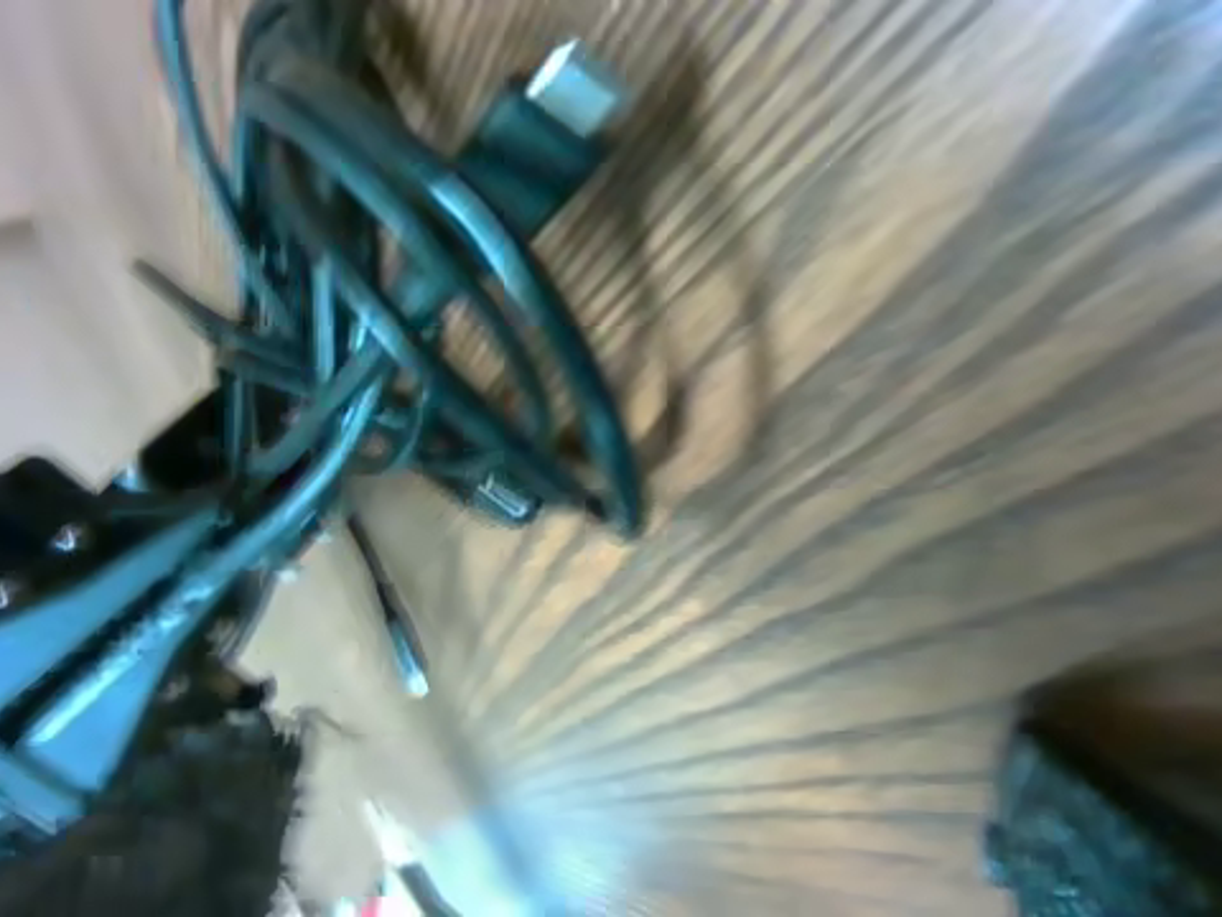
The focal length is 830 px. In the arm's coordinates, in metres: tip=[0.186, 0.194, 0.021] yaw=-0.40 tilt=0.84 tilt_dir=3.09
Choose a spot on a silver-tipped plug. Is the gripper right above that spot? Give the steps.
Silver-tipped plug: at (574, 87)
Spot straight below the gripper: (837, 604)
Gap right in the picture ≈ -0.039 m
Gap up in the picture ≈ 0.061 m
Picture right, in the arm's axes = (cos(yaw), sin(yaw)) = (cos(-0.40), sin(-0.40)) = (0.921, -0.389)
Picture up, in the arm's axes = (-sin(yaw), cos(yaw)) = (0.389, 0.921)
Move = gap right × picture right + gap up × picture up = -0.039 × (0.921, -0.389) + 0.061 × (0.389, 0.921) = (-0.012, 0.071) m
Target = tip + move = (0.186, 0.194) + (-0.012, 0.071) = (0.174, 0.265) m
Distance to move = √((-0.012)² + 0.071²) = 0.072 m
Lined up (within 0.02 m)? 0.072 ≥ 0.02, so no
